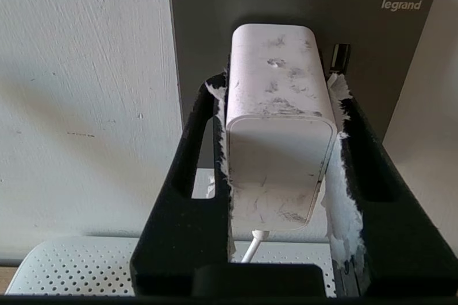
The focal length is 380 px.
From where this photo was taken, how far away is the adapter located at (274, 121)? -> The depth is 0.100 metres.
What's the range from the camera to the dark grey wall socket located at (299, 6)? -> Approximately 0.134 metres.
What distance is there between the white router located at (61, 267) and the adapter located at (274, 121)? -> Roughly 0.181 metres.
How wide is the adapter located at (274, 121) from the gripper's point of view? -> I'd say 0.030 metres.
